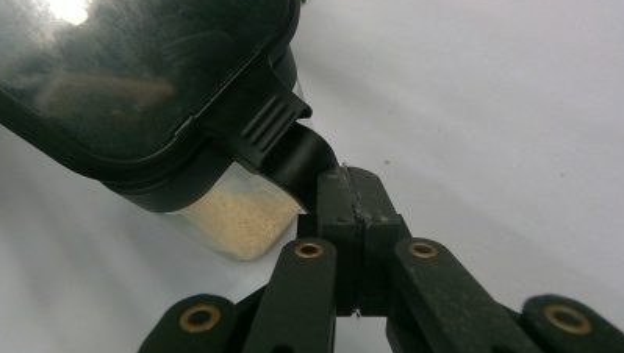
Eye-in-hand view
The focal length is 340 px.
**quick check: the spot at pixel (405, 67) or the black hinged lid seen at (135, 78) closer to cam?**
black hinged lid seen at (135, 78)

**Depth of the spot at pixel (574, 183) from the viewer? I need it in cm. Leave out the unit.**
14.5

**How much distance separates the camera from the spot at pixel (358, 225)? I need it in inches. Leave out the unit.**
3.0

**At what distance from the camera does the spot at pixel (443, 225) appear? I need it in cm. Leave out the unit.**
14.9

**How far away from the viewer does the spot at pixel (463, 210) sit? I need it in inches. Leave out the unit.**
5.9

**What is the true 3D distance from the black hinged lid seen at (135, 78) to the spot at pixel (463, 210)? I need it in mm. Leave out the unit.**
137

